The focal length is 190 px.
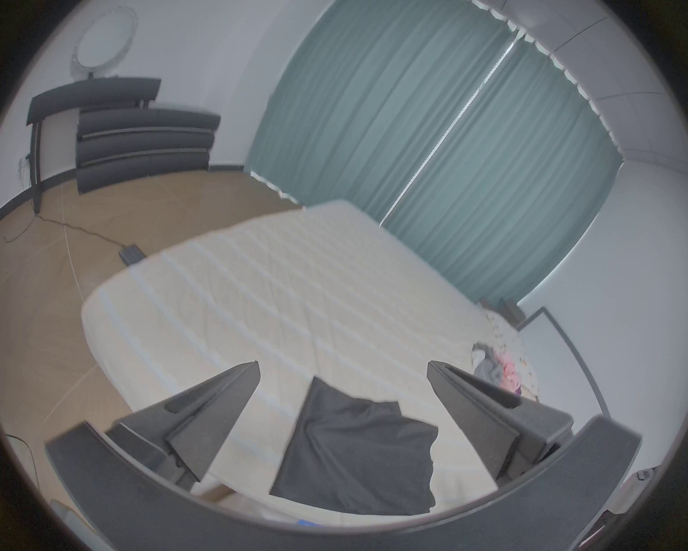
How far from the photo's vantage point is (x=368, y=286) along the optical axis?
2.149ft

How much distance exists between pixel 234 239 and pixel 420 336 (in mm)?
664

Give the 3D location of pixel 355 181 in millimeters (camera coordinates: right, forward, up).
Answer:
(102, 1575, 856)

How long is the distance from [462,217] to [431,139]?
2.303 ft

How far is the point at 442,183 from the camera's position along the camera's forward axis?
134.0 cm

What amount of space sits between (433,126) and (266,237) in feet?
5.14

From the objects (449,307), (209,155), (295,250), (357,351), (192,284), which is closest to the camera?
(192,284)

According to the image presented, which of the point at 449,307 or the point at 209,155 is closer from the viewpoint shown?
the point at 449,307

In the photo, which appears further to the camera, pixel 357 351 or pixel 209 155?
pixel 209 155

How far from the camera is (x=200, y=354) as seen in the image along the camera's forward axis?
0.779 feet

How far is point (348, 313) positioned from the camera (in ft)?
1.66

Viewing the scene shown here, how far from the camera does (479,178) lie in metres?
1.21

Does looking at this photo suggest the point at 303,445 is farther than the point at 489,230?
No

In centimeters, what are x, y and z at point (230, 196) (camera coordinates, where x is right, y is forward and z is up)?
(-96.8, 136.2, 67.6)

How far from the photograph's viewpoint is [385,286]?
0.73 m

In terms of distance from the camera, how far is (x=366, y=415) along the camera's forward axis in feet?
0.98

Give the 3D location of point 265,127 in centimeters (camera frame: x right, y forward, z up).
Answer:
(-82.8, 154.3, 155.5)

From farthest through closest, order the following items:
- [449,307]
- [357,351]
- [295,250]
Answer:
[449,307]
[295,250]
[357,351]

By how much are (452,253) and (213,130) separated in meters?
2.49

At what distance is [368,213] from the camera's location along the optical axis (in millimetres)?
1671

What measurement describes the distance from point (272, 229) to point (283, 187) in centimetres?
150.8

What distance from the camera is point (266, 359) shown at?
300 millimetres

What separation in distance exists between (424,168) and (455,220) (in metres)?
0.52
